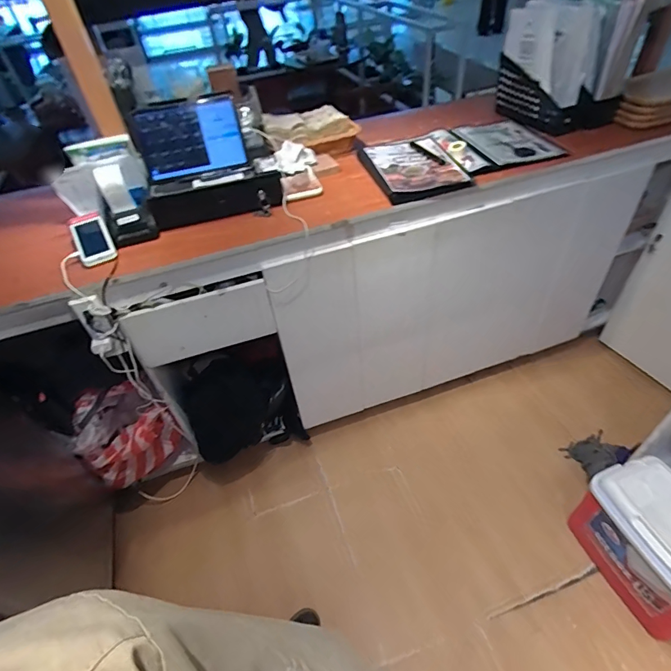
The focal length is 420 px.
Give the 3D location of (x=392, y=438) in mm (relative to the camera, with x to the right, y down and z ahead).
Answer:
(231, 424, 1641)

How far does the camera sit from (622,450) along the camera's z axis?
1.474 m

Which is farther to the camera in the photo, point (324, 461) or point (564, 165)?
point (324, 461)

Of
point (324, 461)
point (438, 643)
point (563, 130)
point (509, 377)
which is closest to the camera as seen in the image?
point (438, 643)

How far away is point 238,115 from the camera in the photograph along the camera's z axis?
112.3cm

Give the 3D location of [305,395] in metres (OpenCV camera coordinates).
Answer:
(-0.112, 0.228, 1.527)

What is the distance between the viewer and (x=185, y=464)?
1.571m

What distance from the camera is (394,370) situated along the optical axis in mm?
1607

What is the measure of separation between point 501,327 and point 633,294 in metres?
0.607

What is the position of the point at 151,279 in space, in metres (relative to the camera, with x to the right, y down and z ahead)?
(-0.453, -0.131, 1.040)

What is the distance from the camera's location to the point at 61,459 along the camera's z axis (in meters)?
1.253

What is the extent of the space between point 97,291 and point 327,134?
2.632 ft

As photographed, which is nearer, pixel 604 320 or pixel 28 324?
pixel 28 324

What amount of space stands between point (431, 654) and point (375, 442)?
70.7 cm

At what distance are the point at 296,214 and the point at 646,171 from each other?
1.105 m

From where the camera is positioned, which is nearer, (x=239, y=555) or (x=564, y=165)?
(x=564, y=165)

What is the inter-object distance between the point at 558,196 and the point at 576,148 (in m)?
0.219

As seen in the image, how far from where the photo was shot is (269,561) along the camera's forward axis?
137.0 cm

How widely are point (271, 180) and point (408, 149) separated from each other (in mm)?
451

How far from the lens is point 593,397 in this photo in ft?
5.733

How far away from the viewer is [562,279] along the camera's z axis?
155.4 cm

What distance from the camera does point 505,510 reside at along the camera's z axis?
1422 millimetres

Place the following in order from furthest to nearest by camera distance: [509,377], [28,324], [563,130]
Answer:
[509,377] → [563,130] → [28,324]
